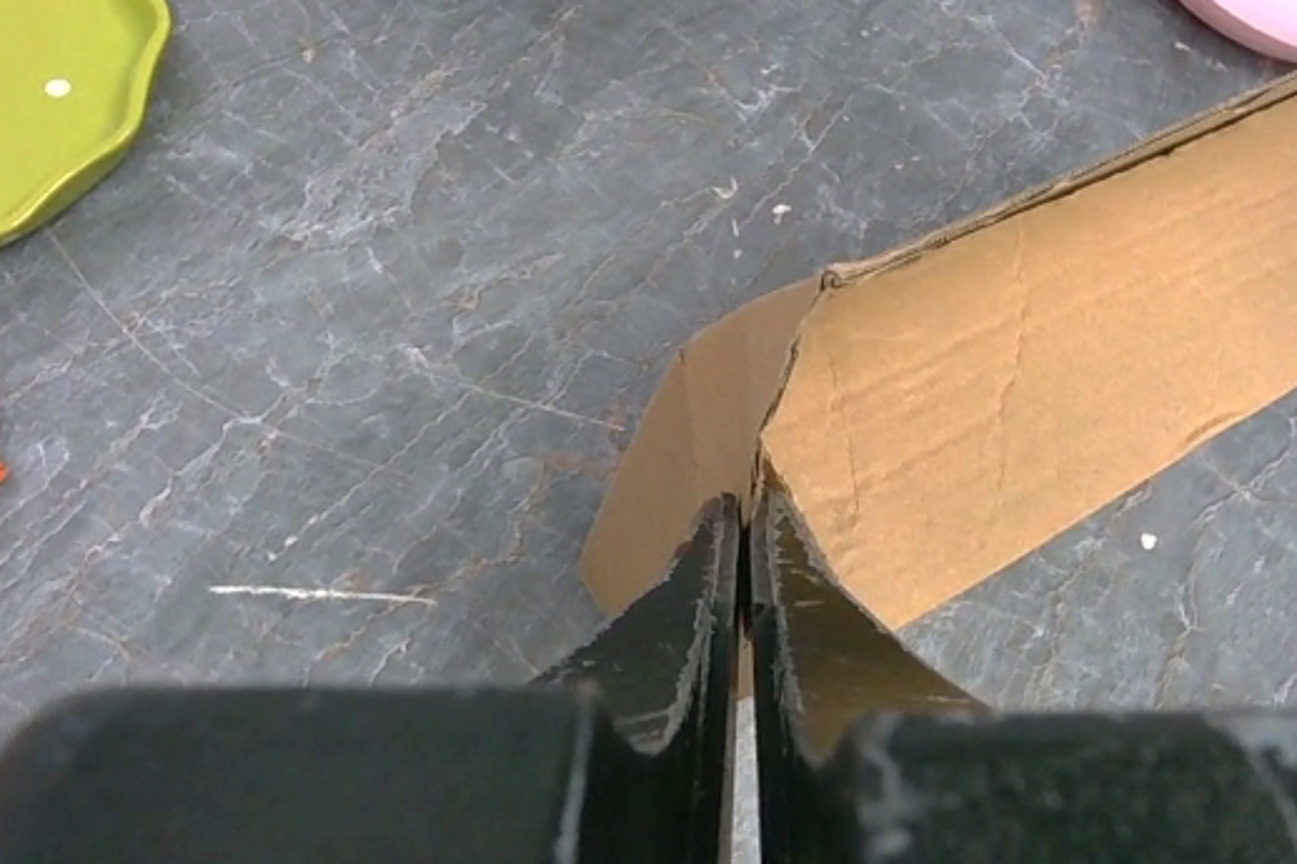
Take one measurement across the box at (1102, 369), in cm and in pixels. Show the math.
Physical size ≈ 6.7 cm
Opposite edges: (1029, 195), (1148, 477)
Apparent size = √((1148 - 1029)² + (477 - 195)²) = 306 px
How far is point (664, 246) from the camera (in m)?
0.396
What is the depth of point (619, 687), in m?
0.080
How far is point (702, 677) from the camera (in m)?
0.085
